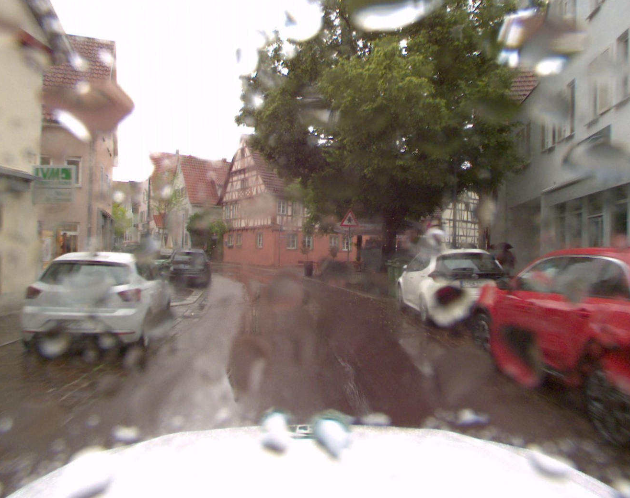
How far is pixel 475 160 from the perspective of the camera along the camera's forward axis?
48.3 feet

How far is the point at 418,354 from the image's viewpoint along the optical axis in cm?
871

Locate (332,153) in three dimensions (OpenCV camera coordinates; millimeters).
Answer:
(948, -5203, 25775)

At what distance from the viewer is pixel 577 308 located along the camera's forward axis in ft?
13.0

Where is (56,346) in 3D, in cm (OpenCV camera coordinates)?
(-362, 134, 638)

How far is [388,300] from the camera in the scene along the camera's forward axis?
42.5 feet

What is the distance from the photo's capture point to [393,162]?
12289 millimetres

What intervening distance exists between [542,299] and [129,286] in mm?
5254

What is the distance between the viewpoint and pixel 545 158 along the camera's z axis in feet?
48.0

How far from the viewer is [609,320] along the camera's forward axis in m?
3.62

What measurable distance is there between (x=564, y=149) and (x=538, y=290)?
394 inches

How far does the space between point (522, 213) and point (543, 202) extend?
4.04 metres

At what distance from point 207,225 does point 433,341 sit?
130ft

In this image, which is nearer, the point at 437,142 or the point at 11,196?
the point at 11,196

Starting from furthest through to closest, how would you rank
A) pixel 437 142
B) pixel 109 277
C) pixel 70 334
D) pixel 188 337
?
pixel 437 142 > pixel 188 337 > pixel 109 277 > pixel 70 334

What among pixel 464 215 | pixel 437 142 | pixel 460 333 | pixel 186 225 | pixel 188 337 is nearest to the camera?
pixel 188 337

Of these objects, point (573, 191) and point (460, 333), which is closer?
point (460, 333)

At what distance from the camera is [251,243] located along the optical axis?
38419mm

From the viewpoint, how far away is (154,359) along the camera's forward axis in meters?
6.29

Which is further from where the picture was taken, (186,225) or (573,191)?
(186,225)

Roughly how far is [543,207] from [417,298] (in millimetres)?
7562

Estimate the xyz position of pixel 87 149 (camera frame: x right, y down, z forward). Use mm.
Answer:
(-9653, -4157, 19420)

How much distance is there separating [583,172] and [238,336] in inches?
355
